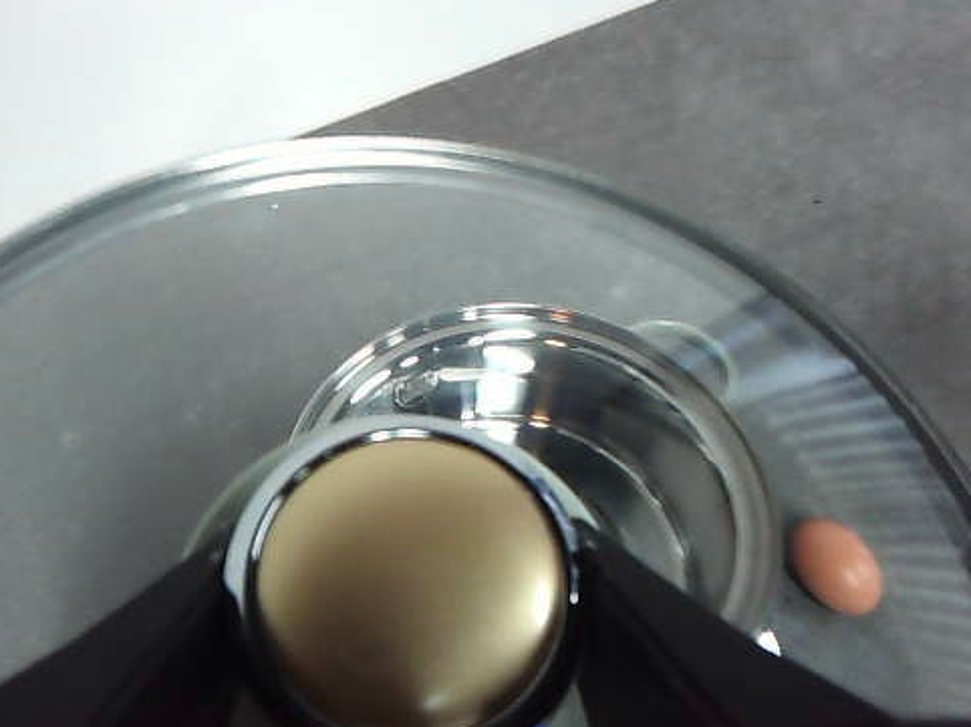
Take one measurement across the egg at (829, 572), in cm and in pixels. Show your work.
Physical size ≈ 4.2 cm
Edge pixels: (810, 592), (863, 539)
Apparent size = sqrt((863 - 810)^2 + (592 - 539)^2) = 75 px
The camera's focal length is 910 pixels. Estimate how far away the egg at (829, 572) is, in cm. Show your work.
Depth = focal length * physical size / apparent size = 910 * 4.2 / 75 = 51.0 cm
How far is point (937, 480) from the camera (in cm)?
18.8
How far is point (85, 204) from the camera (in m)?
0.242
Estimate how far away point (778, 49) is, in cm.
85.4
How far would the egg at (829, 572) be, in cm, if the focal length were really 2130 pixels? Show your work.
Depth = focal length * physical size / apparent size = 2130 * 4.2 / 75 = 119.3 cm
